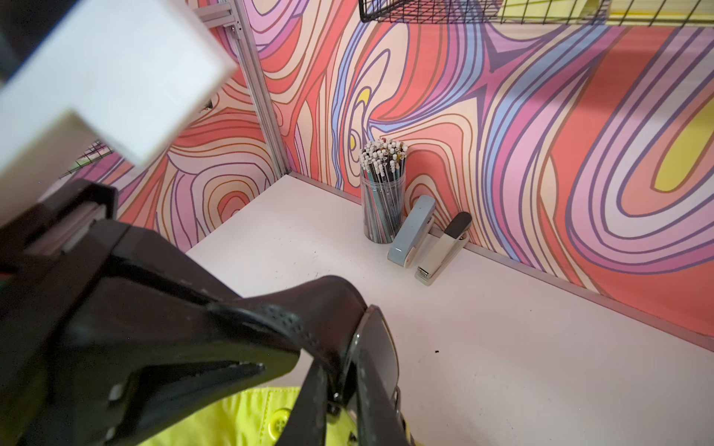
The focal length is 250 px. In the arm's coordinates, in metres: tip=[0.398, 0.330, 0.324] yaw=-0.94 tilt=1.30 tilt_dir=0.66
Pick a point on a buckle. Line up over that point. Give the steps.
Buckle: pixel (381, 347)
Going straight down, the gripper lands at: (346, 364)
Offset right in the image ≈ 0.014 m
Offset up in the image ≈ 0.014 m
Image right, in the arm's axes = (cos(yaw), sin(yaw)) = (cos(-0.94), sin(-0.94)) = (0.590, -0.808)
Image up, in the arm's axes = (-sin(yaw), cos(yaw)) = (0.808, 0.590)
Move = offset right × image right + offset up × image up = 0.014 × (0.590, -0.808) + 0.014 × (0.808, 0.590) = (0.020, -0.003) m
Target = tip + move = (0.398, 0.330) + (0.020, -0.003) = (0.418, 0.327) m
Distance to move = √(0.020² + (-0.003)²) = 0.02022 m
Already lined up (within 0.02 m)? 0.02022 ≥ 0.02, so no
